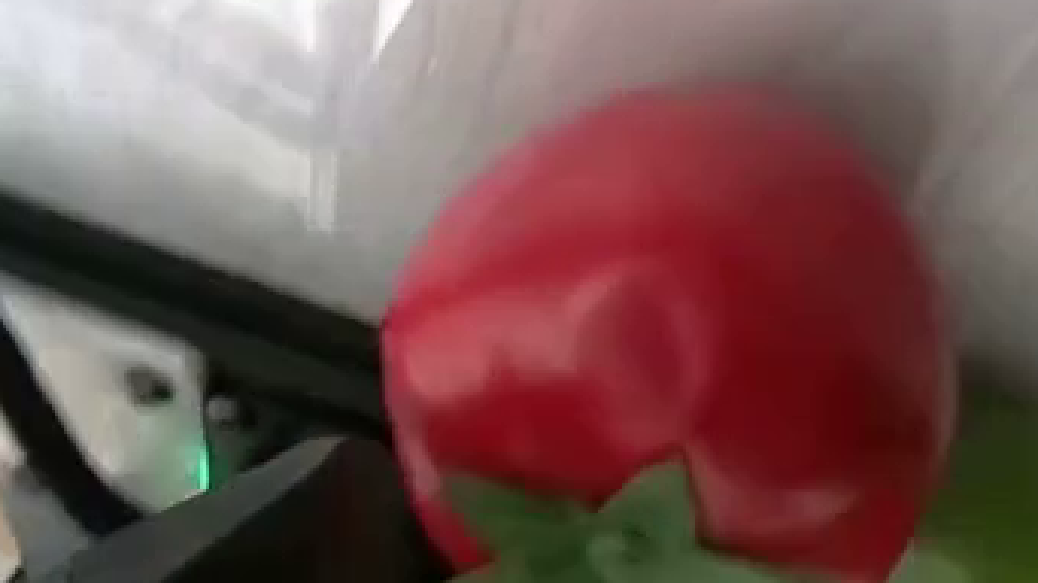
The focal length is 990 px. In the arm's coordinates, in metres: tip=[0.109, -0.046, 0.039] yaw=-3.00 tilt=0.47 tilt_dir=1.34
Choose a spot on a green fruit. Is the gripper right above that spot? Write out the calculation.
Green fruit: at (1006, 578)
Spot straight below the gripper: (722, 488)
Offset right in the picture ≈ 0.041 m
Offset up in the picture ≈ -0.032 m
Picture right, in the arm's axes = (cos(yaw), sin(yaw)) = (cos(-3.00), sin(-3.00)) = (-0.990, -0.141)
Picture up, in the arm's axes = (-sin(yaw), cos(yaw)) = (0.141, -0.990)
Move = offset right × picture right + offset up × picture up = 0.041 × (-0.990, -0.141) + (-0.032) × (0.141, -0.990) = (-0.045, 0.026) m
Target = tip + move = (0.109, -0.046) + (-0.045, 0.026) = (0.064, -0.020) m
Length of the move = √((-0.045)² + 0.026²) = 0.052 m
Lined up (within 0.02 m)? 0.052 ≥ 0.02, so no
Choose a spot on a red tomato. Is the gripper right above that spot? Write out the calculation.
Red tomato: at (669, 356)
Spot straight below the gripper: (722, 488)
Offset right in the picture ≈ -0.006 m
Offset up in the picture ≈ 0.025 m
Picture right, in the arm's axes = (cos(yaw), sin(yaw)) = (cos(-3.00), sin(-3.00)) = (-0.990, -0.141)
Picture up, in the arm's axes = (-sin(yaw), cos(yaw)) = (0.141, -0.990)
Move = offset right × picture right + offset up × picture up = -0.006 × (-0.990, -0.141) + 0.025 × (0.141, -0.990) = (0.009, -0.024) m
Target = tip + move = (0.109, -0.046) + (0.009, -0.024) = (0.118, -0.070) m
Length of the move = √(0.009² + (-0.024)²) = 0.026 m
Lined up (within 0.02 m)? 0.026 ≥ 0.02, so no
